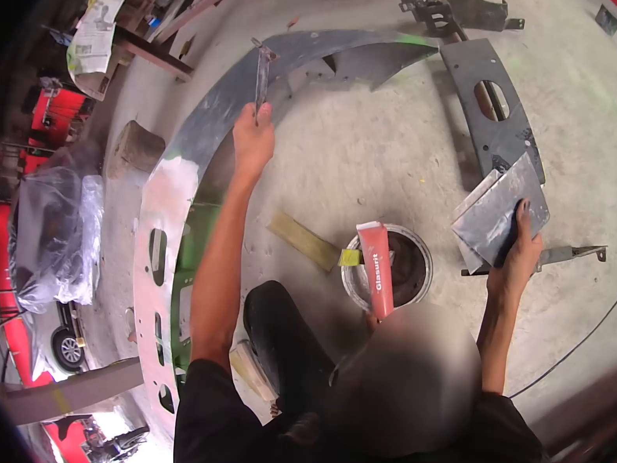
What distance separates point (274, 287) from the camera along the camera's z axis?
610mm

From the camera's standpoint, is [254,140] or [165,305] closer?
[254,140]

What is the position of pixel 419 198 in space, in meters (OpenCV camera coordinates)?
(0.279, -0.085, 0.565)

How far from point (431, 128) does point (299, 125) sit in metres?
0.397

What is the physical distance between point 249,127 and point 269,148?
47 mm

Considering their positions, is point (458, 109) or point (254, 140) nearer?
point (254, 140)

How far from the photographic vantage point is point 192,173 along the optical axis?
1.611 ft

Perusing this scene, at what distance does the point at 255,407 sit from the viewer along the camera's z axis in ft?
2.489

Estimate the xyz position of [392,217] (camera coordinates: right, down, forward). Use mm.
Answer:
(213, -35, 589)

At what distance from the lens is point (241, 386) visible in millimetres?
760

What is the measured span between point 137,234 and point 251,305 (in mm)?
379

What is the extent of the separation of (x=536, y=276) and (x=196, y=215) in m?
1.050

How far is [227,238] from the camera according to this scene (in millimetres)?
342

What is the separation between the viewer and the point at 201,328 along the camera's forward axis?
304 mm

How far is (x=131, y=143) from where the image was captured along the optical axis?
0.844m

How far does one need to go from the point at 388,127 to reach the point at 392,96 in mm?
113

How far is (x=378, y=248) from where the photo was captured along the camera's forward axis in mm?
393

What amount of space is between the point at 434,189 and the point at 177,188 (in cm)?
63.4

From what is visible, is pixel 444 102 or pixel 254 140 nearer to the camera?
pixel 254 140

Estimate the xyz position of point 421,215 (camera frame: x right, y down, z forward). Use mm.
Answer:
(283, -42, 561)

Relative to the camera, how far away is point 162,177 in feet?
1.698
